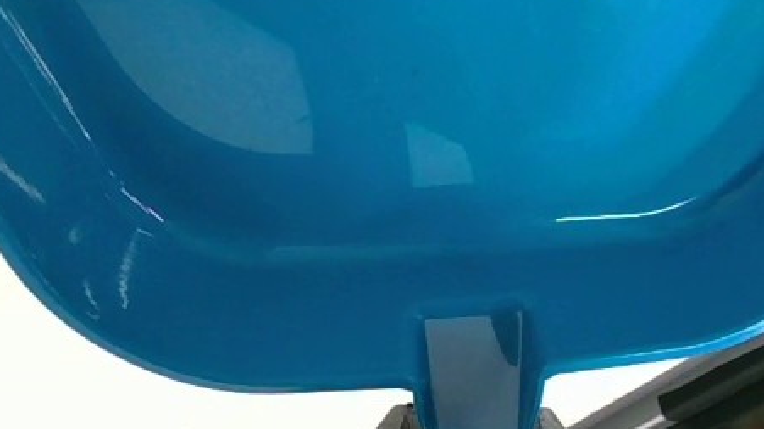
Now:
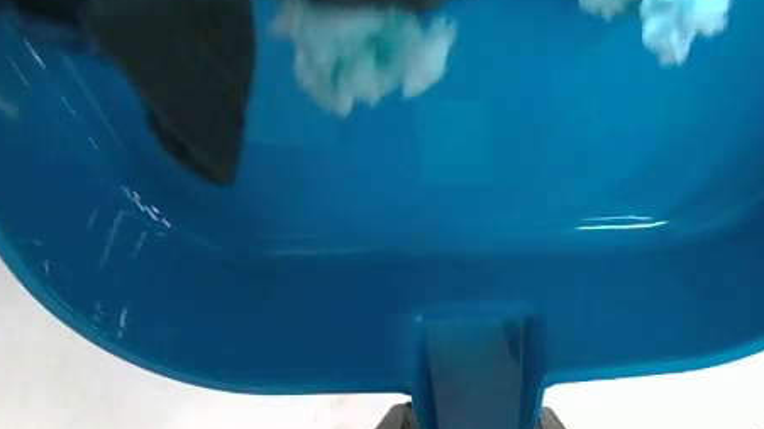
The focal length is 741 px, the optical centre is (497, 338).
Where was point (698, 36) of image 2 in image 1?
moved
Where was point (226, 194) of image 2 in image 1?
moved
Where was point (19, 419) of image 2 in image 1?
out of view
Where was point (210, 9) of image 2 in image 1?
moved
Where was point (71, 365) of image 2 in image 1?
out of view
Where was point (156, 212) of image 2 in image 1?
moved
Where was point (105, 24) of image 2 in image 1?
out of view
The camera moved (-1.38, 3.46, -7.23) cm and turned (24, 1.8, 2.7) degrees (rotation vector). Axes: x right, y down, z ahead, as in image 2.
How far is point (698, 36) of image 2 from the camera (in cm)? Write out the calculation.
In image 1: it moved, so can't triangulate
Estimated depth ≈ 10.3 cm
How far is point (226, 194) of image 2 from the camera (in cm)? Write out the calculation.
In image 1: it moved, so can't triangulate
Estimated depth ≈ 11.3 cm
